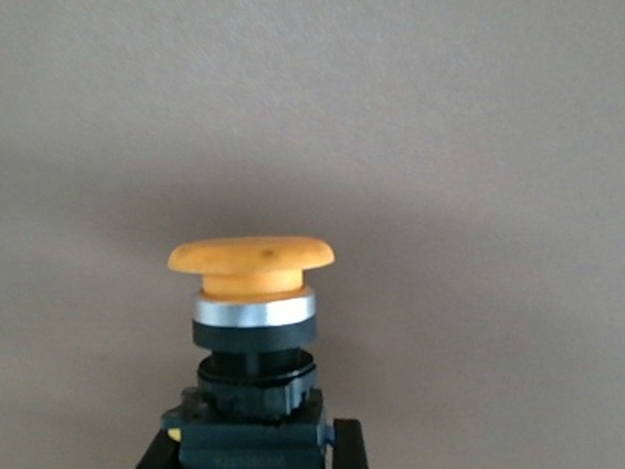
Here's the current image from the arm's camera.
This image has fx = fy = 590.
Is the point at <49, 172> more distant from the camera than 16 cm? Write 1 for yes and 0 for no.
1
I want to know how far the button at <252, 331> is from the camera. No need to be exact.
13 cm
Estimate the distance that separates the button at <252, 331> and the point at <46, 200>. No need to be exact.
15 cm
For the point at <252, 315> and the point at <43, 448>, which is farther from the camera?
The point at <43, 448>
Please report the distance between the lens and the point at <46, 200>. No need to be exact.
24 cm
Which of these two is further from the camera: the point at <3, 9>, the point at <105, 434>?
The point at <105, 434>
